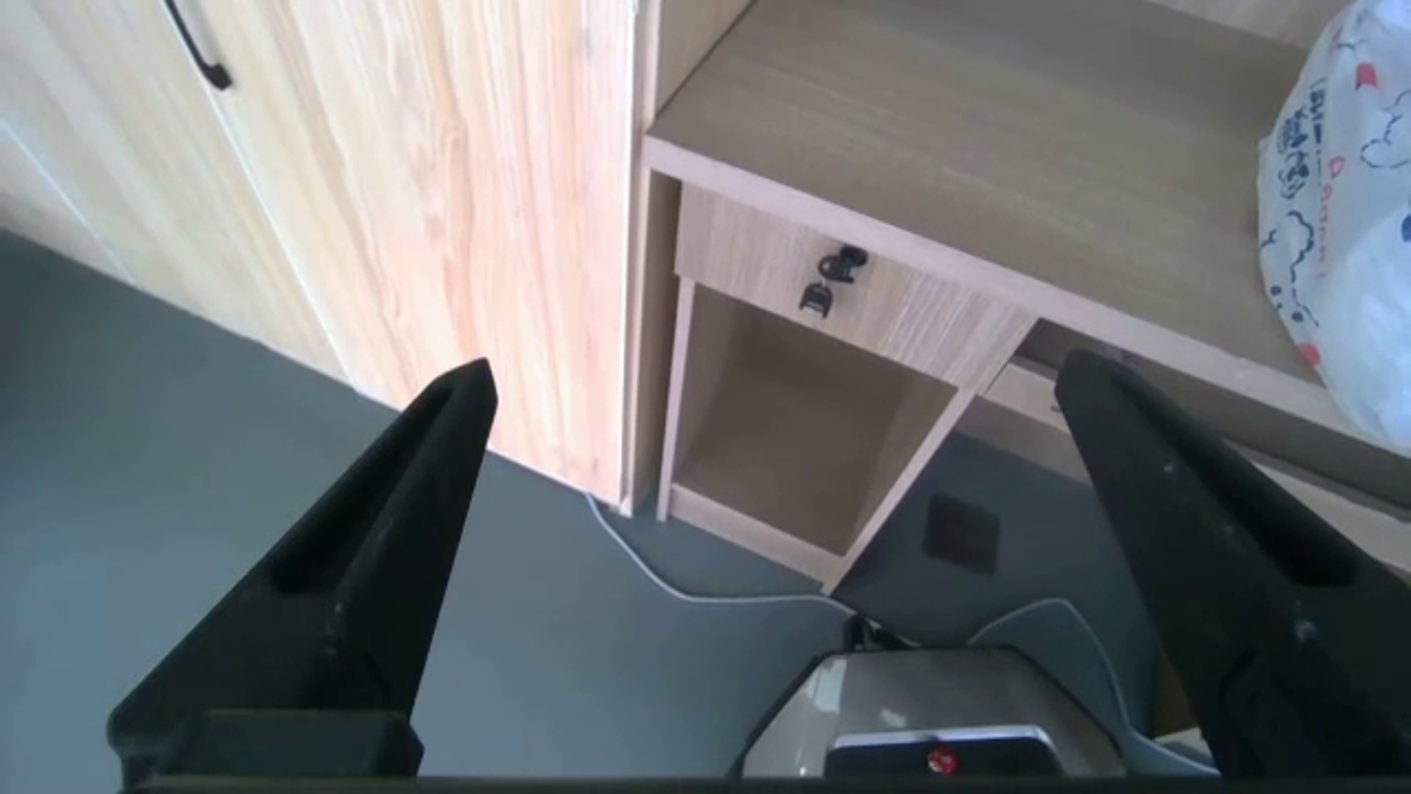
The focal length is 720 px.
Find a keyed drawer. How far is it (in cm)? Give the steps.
Pixel: (909, 316)
Endpoints: (680, 230), (1008, 354)
Size in the image = √((1008 − 680)² + (354 − 230)²) = 351 px
Physical size ≈ 28.9 cm
Depth = focal length × physical size ÷ size in the image = 720 × 28.9 ÷ 351 = 59.3 cm
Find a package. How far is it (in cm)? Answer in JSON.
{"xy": [1334, 153], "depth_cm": 47.6}
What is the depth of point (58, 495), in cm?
121.9
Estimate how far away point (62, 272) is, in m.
1.488
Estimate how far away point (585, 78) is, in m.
0.524
